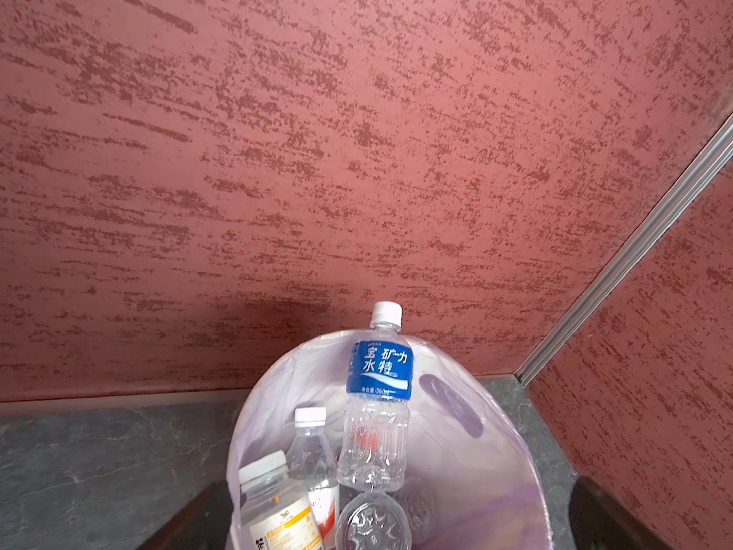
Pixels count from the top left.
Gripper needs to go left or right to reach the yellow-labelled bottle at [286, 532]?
Left.
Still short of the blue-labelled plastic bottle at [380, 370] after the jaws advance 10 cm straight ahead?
Yes.
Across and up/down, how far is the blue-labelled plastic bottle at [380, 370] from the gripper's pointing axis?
Left: 1.5 cm, down: 10.2 cm.
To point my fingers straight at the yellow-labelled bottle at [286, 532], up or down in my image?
Down.
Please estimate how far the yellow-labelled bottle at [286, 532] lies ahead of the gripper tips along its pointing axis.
Around 10.3 cm.
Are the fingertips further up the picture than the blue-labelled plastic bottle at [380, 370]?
No.
